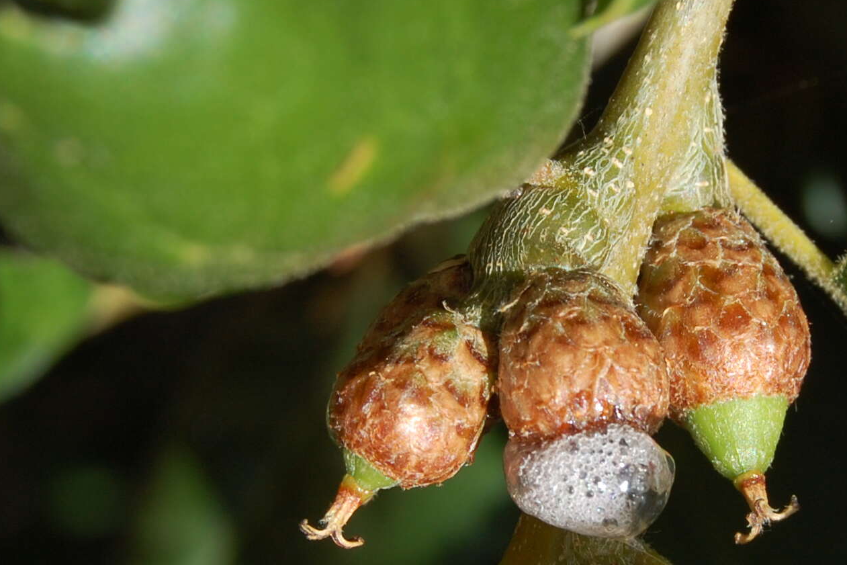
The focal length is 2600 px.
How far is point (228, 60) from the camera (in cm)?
8.8
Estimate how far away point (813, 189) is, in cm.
15.9
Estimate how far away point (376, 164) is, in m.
0.09
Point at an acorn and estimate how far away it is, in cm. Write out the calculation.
Pixel: (729, 342)
Opposite edges: (700, 209), (765, 525)
Span in pixels = sqrt((765 - 700)^2 + (525 - 209)^2) = 323 px
Actual span: about 1.4 cm
Depth = focal length * actual span / span in pixels = 2600 * 1.4 / 323 = 11.3 cm
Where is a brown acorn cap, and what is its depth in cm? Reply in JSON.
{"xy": [417, 385], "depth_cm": 11.1}
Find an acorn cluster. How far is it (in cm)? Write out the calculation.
Pixel: (579, 381)
Opposite edges: (332, 426), (805, 336)
Span in pixels = sqrt((805 - 332)^2 + (426 - 336)^2) = 481 px
Actual span: about 2.1 cm
Depth = focal length * actual span / span in pixels = 2600 * 2.1 / 481 = 11.4 cm
